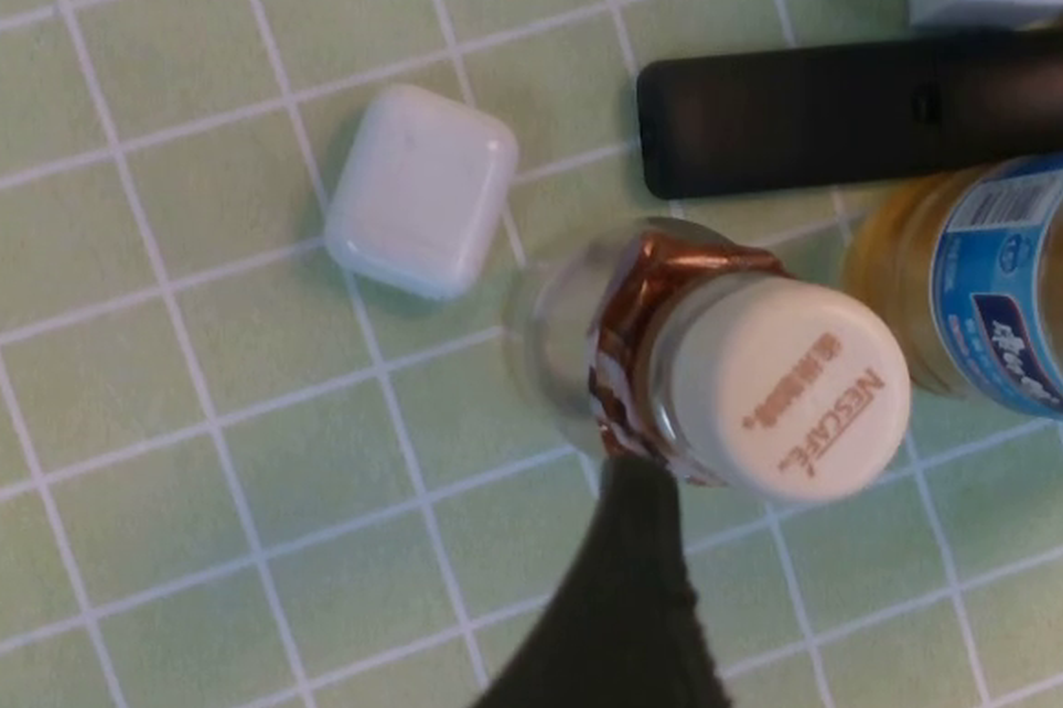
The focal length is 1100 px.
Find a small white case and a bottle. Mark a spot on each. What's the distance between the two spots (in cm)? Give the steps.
Small white case: pixel (414, 216), depth ≈ 29.1 cm
Bottle: pixel (999, 271), depth ≈ 23.7 cm
Gap across the image ≈ 13.3 cm
Depth gap = 29.1 - 23.7 = 5.4 cm
Distance = √(gap across the image² + depth gap²) = √(13.3² + 5.4²) = 14.4 cm
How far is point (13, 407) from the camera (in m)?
0.303
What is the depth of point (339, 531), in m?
0.313
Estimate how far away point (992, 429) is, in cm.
33.2
